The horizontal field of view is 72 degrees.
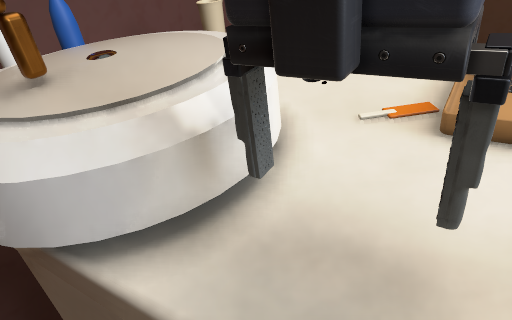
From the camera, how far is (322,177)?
33.5 centimetres

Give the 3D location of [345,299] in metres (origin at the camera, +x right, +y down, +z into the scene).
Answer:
(0.056, 0.088, 0.223)

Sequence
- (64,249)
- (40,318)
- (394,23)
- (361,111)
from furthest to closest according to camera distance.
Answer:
(40,318)
(361,111)
(64,249)
(394,23)

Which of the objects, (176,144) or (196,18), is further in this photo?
(196,18)

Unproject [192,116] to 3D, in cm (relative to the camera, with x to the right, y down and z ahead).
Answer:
(-4.8, -3.3, 26.7)

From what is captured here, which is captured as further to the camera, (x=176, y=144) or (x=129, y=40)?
(x=129, y=40)

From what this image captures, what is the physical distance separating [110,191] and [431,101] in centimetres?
38.9

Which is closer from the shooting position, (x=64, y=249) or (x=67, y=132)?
(x=67, y=132)

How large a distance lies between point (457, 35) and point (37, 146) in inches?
9.84

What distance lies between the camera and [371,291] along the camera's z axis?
0.226 m

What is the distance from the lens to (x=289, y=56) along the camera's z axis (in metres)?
0.146

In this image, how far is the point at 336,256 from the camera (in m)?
0.253

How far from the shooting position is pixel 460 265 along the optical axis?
0.234 metres

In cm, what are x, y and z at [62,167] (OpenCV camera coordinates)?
(-12.9, 0.5, 23.6)

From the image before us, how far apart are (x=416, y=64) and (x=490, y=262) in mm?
167

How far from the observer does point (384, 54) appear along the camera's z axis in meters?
0.146

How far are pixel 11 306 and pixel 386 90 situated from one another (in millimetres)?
1108

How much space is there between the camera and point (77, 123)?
0.841ft

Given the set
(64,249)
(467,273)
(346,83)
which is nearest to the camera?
(467,273)

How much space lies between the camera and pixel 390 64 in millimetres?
147

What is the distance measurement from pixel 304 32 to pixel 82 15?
1.048 m

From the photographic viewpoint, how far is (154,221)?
10.77 inches

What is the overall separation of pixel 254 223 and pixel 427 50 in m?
0.194
